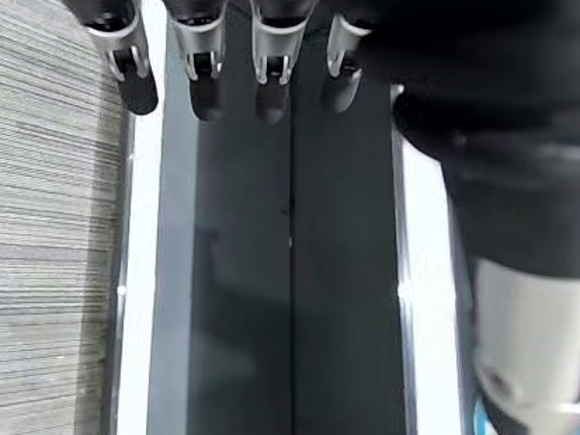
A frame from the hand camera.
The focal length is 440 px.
Next: the spot at (282, 41) or the spot at (25, 432), which is closer to the camera? Format: JSON
Answer: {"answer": "spot at (282, 41)"}
Next: the spot at (348, 427) or the spot at (278, 185), which is closer to the camera? Format: JSON
Answer: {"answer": "spot at (348, 427)"}
Next: the spot at (497, 291) or the spot at (72, 164), which is closer to the camera? Format: JSON
Answer: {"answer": "spot at (497, 291)"}
Camera distance of the spot at (27, 357)? (in cm) Format: JSON
Answer: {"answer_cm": 62.3}
